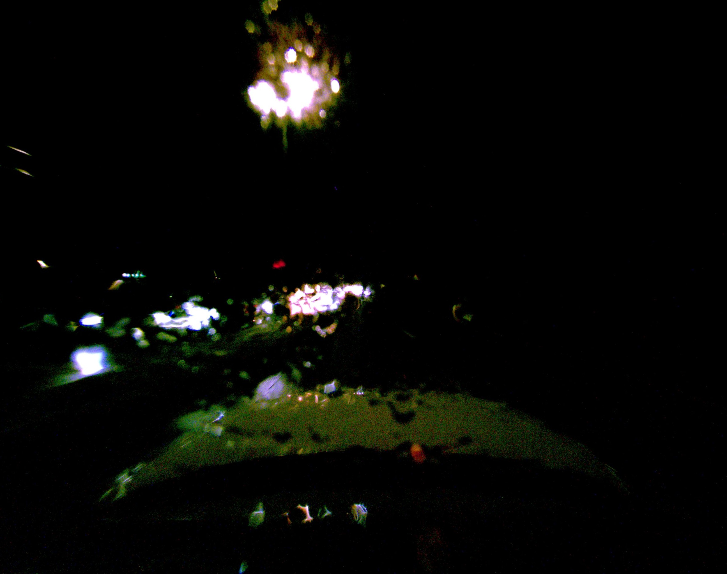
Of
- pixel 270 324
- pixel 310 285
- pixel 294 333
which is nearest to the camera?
pixel 294 333

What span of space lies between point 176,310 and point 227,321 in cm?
179

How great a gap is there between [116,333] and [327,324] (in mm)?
7496

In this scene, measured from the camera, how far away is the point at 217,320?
9.66 m

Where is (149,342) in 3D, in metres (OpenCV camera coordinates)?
(-6.96, 1.80, 8.65)

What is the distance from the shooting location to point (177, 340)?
29.3ft

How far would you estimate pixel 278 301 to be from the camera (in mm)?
16323

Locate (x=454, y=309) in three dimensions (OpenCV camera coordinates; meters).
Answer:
(5.28, 1.48, 16.74)

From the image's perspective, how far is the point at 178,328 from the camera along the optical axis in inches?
352

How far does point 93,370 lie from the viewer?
559 cm

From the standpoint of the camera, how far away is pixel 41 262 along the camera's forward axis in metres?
25.3

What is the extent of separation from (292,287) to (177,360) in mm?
5073

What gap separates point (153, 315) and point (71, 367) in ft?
10.4

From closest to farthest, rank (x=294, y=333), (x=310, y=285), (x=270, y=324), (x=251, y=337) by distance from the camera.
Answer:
(x=251, y=337)
(x=294, y=333)
(x=310, y=285)
(x=270, y=324)

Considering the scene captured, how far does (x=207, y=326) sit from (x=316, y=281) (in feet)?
13.2

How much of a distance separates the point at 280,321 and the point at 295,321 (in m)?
0.70

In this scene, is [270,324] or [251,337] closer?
[251,337]

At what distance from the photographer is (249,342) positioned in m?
7.33

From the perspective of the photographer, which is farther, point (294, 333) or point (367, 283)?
point (367, 283)

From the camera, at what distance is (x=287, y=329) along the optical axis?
9986 millimetres

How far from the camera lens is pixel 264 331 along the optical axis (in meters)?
9.66

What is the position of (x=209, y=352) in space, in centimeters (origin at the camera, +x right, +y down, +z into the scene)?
(-355, 148, 608)

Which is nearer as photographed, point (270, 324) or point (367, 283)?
point (270, 324)
